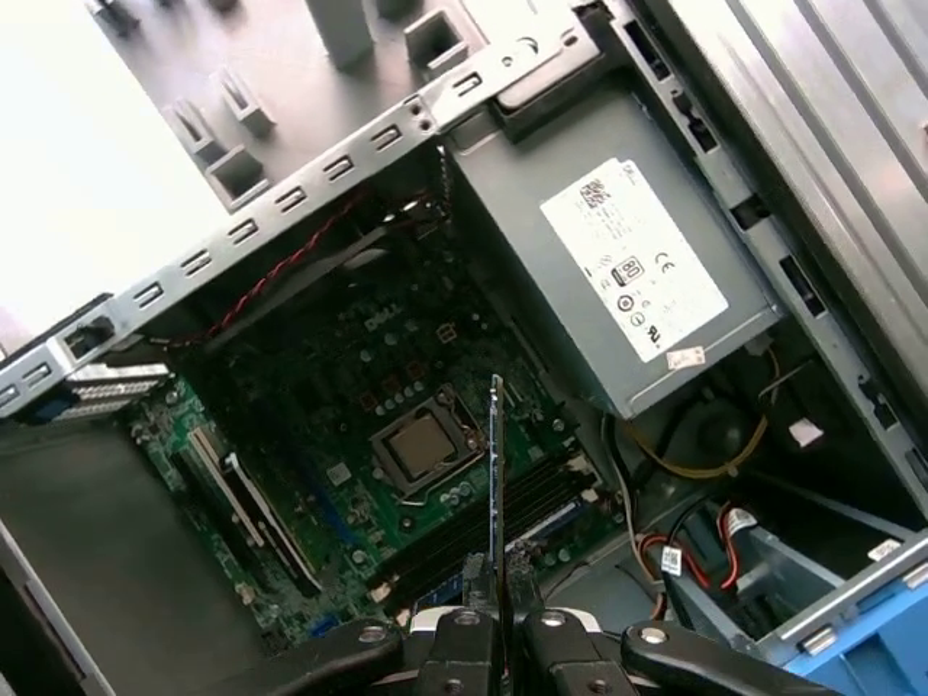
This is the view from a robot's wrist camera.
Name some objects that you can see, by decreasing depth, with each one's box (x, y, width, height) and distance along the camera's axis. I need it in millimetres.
- green motherboard: [129, 229, 487, 421], 377 mm
- black RAM slot: [168, 451, 102, 139], 374 mm
- computer processor: [371, 384, 115, 113], 371 mm
- black RAM slot: [368, 461, 224, 151], 371 mm
- blue plastic part: [309, 615, 30, 23], 369 mm
- blue plastic part: [415, 574, 48, 36], 363 mm
- yellow cable: [622, 349, 158, 131], 338 mm
- blue plastic part: [33, 399, 44, 24], 251 mm
- gray power supply: [455, 87, 324, 331], 235 mm
- blue plastic part: [784, 580, 144, 116], 226 mm

